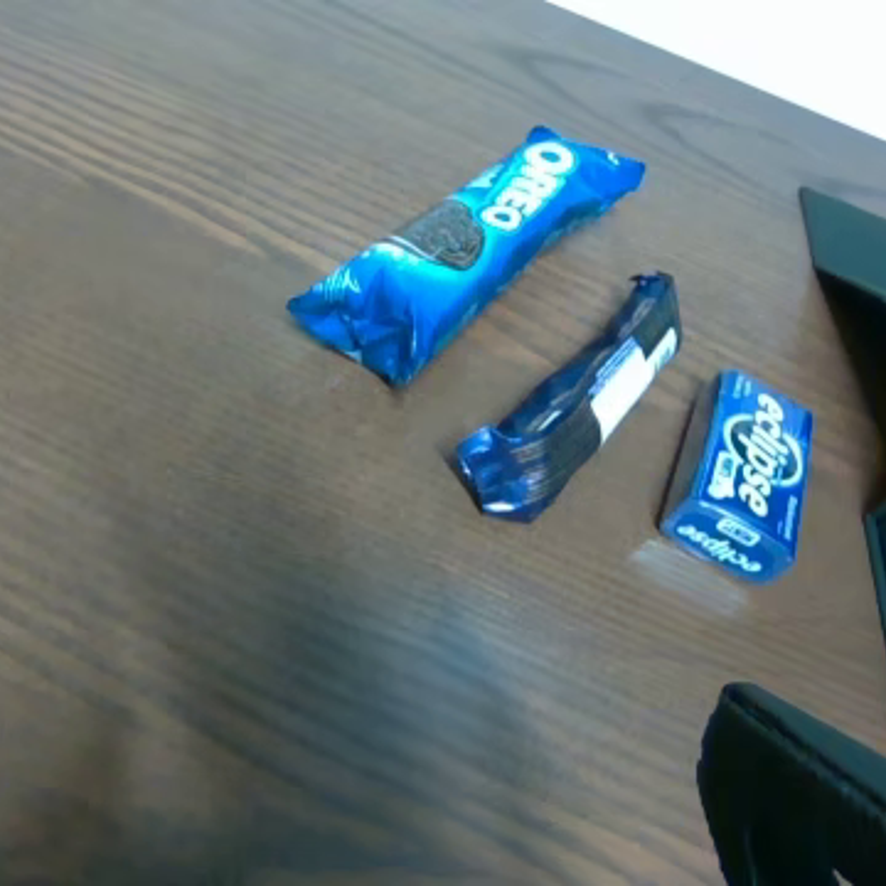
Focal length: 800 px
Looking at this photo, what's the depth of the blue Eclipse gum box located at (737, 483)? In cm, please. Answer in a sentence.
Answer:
In camera coordinates, the blue Eclipse gum box has a depth of 26.8 centimetres.
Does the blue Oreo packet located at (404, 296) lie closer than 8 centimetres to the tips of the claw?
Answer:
Nope.
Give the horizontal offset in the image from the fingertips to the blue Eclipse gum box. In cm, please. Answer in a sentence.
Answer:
I need to move sideways to line up with the blue Eclipse gum box, and the move is 13.7 centimetres to the right.
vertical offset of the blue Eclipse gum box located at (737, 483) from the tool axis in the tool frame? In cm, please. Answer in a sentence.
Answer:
The gripper's vertical error to the blue Eclipse gum box located at (737, 483), expressed in its own frame, is 5.8 centimetres down.
